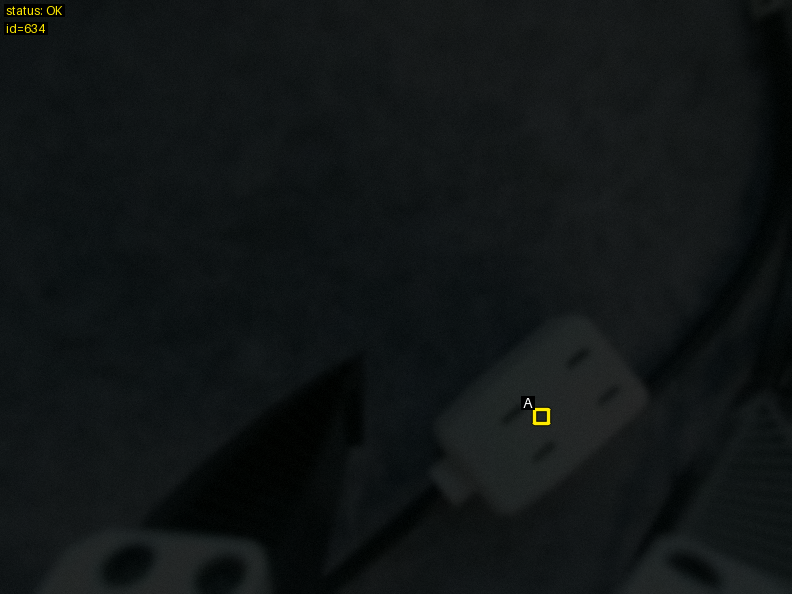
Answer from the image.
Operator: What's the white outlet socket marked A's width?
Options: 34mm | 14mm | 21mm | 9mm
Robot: 34mm
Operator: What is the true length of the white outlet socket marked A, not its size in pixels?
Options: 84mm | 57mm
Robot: 57mm
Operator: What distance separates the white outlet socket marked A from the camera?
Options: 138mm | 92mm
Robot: 138mm
